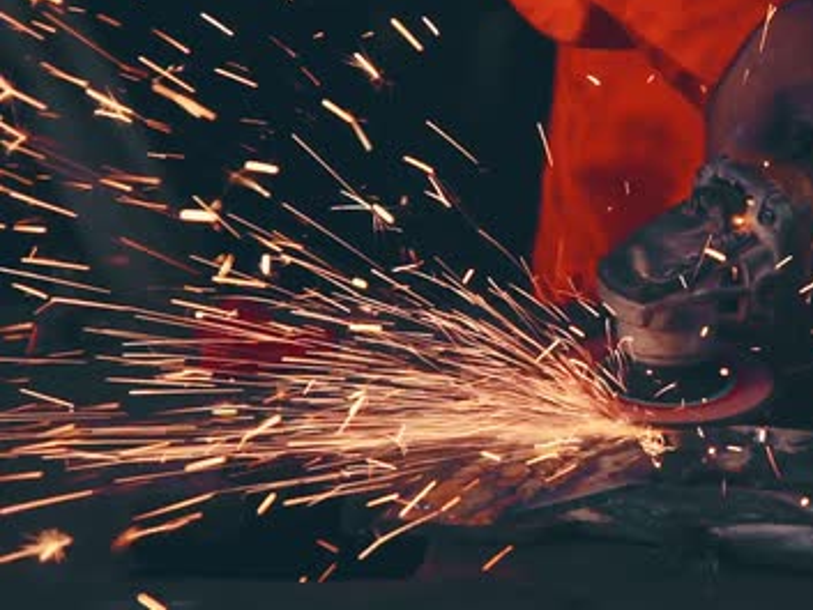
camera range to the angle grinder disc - 1.44 m
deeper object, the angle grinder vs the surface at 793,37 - the surface at 793,37
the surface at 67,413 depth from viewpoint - 1.45 m
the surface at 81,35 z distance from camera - 1.92 m
